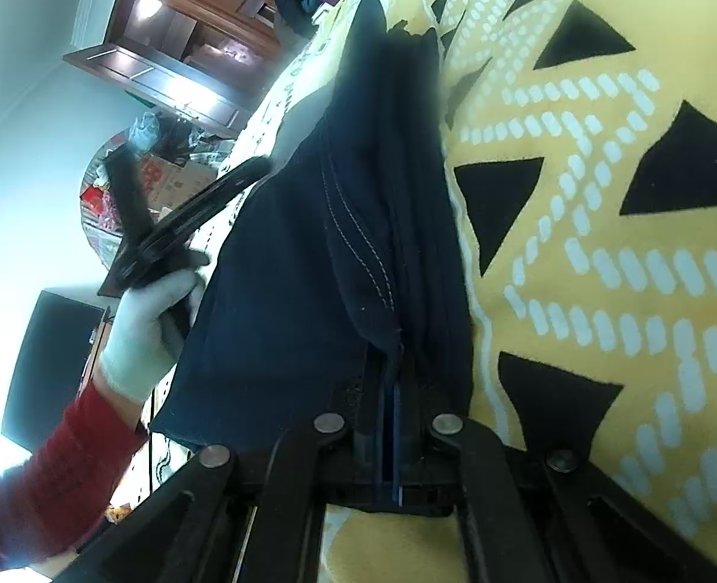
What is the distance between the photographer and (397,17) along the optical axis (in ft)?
1.016

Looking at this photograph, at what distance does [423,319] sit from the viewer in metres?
0.114

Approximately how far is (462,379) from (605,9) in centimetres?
13.9

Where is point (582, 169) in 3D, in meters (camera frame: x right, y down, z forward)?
(0.058, -0.031, 0.079)

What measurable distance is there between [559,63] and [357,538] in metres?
0.172

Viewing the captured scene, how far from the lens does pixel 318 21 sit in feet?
4.387

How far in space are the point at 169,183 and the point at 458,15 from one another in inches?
86.73

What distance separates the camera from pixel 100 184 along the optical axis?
6.194 ft

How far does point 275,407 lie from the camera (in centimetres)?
15.9

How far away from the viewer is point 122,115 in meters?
2.245

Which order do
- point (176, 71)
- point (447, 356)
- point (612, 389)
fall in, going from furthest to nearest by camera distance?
point (176, 71) > point (447, 356) > point (612, 389)

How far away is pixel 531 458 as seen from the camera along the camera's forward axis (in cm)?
6.8

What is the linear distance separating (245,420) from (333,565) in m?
0.089

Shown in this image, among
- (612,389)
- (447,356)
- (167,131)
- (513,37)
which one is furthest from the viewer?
(167,131)

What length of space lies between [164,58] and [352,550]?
382.4 centimetres

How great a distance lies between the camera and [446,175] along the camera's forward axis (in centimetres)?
13.4

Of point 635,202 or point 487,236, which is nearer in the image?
point 635,202

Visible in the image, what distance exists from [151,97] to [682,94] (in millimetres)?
2924

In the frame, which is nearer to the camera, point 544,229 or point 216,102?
point 544,229

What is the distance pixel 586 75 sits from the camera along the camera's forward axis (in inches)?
3.28

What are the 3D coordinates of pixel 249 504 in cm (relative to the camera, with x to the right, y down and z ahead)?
(-2.5, 4.7, 6.9)

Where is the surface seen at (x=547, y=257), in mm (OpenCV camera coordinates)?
(47, -8, 83)
